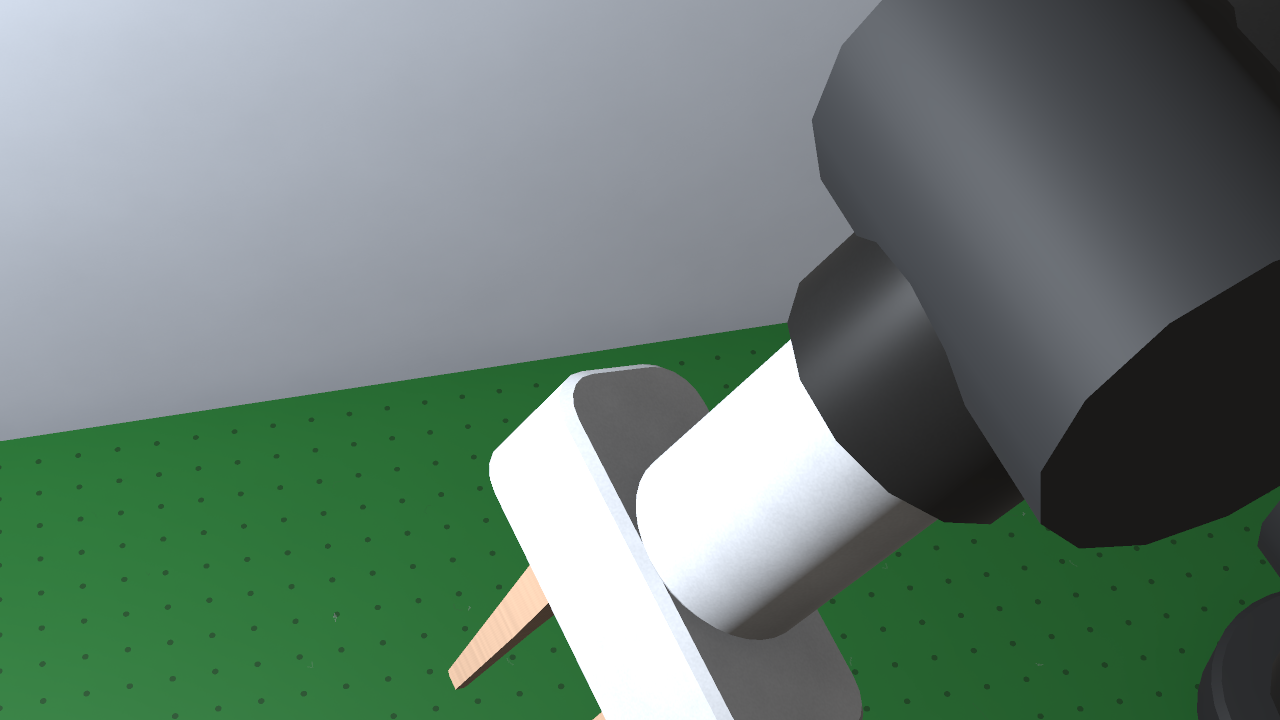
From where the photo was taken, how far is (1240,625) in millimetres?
932

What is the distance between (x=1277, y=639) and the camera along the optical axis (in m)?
0.928

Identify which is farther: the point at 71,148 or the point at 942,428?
the point at 71,148

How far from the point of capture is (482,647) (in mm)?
580

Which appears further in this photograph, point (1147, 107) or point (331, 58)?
point (331, 58)

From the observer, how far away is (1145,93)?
0.379m

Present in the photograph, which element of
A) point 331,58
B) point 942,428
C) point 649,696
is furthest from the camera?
point 331,58

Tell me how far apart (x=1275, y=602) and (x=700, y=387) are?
32.7 centimetres

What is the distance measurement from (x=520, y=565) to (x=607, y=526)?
490mm

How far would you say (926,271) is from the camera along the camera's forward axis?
1.332ft

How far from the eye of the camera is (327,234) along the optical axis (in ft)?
3.126

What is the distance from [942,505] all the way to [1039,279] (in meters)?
0.080

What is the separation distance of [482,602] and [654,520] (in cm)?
49.4

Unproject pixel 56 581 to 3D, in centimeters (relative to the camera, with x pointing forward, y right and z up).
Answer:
(97.1, -30.2, -11.5)

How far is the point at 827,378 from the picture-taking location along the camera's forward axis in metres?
0.435

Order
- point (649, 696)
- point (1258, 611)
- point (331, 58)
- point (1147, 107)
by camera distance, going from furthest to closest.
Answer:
1. point (1258, 611)
2. point (331, 58)
3. point (649, 696)
4. point (1147, 107)

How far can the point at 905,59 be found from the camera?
41.0cm

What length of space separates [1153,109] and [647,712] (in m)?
0.213

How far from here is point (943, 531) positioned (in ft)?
3.295

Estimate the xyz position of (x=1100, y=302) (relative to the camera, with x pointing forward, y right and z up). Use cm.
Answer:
(36.5, 9.0, 1.1)

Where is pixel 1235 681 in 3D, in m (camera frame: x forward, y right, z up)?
(0.913, 0.290, -0.157)

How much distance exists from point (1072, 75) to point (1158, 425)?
74mm
